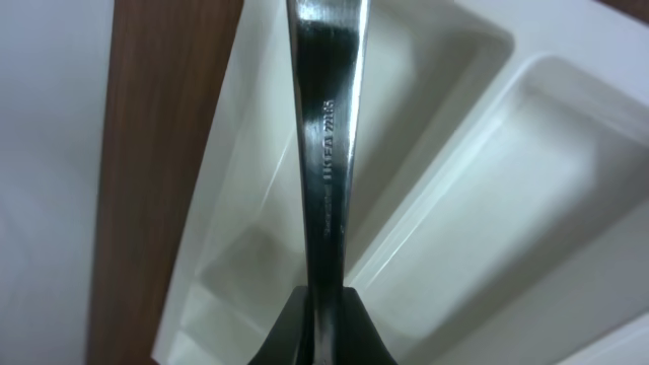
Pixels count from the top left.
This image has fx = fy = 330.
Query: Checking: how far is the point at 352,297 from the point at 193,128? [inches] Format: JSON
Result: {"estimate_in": 9}
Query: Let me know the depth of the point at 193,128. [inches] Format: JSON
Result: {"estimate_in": 11}
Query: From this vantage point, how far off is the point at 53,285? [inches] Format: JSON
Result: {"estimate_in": 17}
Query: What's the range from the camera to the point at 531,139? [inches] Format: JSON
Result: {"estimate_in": 7}
